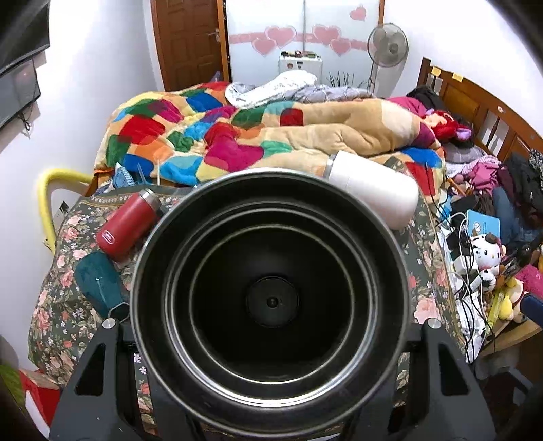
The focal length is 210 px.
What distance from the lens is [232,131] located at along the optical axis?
1.947ft

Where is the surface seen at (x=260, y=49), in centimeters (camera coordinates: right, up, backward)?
(-10.8, 158.3, -146.9)

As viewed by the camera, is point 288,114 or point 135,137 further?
point 288,114

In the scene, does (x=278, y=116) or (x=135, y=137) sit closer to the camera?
(x=135, y=137)

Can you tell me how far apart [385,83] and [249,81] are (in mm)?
1367

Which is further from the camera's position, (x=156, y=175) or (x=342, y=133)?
(x=342, y=133)

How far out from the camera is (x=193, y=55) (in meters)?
1.811

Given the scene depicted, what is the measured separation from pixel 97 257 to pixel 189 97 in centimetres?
84.2

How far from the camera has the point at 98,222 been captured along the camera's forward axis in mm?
450

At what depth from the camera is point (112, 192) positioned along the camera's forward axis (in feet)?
1.627

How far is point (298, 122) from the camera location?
0.658m

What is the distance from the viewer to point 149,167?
0.520 meters

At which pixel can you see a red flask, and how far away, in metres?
(127,225), 0.262 metres

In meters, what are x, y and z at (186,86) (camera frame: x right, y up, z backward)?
(-1.092, 1.693, -2.123)

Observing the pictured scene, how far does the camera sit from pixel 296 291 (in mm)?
146

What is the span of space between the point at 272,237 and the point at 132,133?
0.693 m

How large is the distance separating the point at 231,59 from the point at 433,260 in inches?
83.59

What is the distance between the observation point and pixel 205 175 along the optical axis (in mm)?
505
